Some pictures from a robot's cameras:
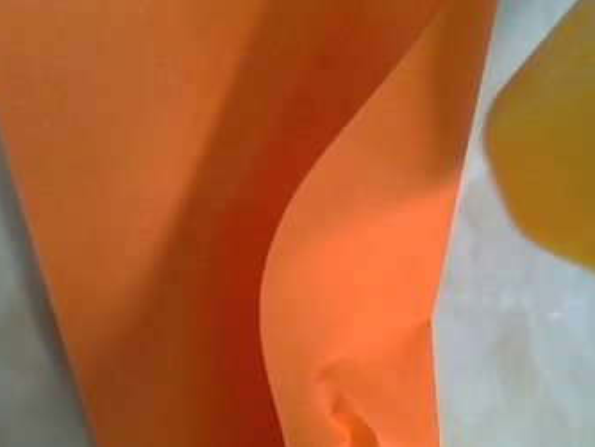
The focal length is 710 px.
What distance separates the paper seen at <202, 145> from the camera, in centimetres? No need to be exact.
9
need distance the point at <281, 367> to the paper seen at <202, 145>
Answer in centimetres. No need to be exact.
3
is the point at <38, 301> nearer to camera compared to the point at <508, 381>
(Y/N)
Y
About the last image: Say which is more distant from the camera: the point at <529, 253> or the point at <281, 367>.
point at <529, 253>
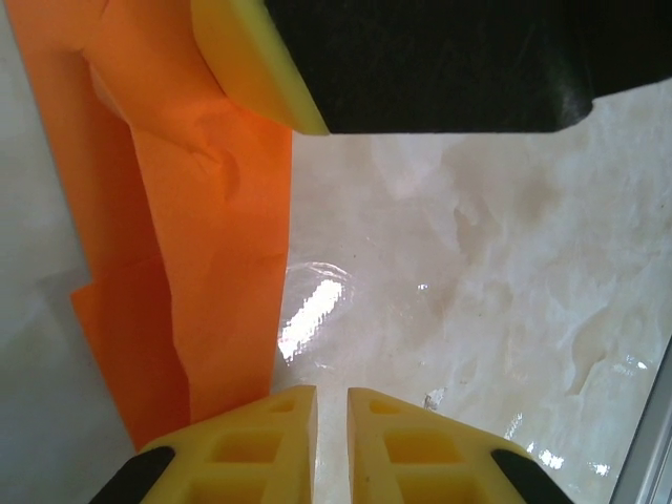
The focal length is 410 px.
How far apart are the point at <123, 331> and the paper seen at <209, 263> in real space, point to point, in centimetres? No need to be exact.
2
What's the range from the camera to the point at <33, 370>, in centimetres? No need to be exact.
7
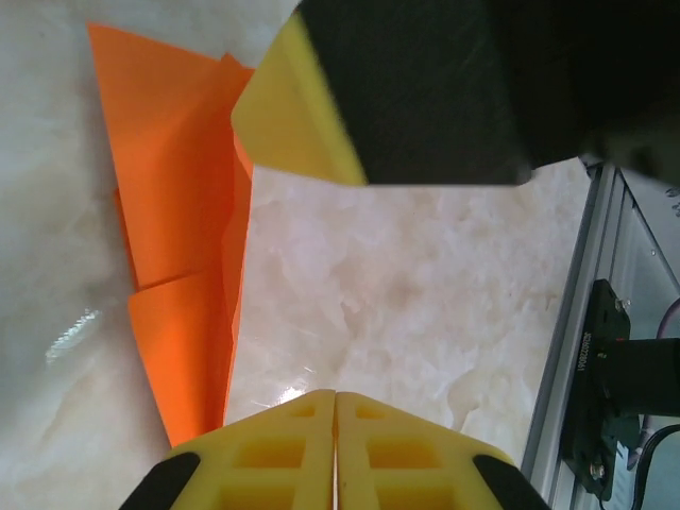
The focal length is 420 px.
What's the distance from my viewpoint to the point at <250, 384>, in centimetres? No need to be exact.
17
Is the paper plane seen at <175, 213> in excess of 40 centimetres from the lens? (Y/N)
N
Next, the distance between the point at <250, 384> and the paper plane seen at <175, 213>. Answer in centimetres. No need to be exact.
8
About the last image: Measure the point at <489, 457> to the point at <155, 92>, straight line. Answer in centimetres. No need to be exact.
17
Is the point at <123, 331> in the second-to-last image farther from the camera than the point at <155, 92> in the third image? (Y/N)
N
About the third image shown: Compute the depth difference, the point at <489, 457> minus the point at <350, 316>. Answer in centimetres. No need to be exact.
-15
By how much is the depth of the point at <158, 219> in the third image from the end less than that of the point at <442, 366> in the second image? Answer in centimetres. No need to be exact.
5
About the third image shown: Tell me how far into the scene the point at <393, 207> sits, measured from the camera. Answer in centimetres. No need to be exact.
25
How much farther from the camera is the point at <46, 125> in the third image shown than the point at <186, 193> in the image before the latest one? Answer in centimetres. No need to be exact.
6
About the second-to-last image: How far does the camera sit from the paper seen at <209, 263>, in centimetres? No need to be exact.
9
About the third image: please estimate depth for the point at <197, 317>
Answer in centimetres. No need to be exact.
16
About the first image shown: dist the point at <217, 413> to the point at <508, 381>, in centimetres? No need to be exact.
5
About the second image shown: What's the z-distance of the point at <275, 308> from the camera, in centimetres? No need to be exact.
10
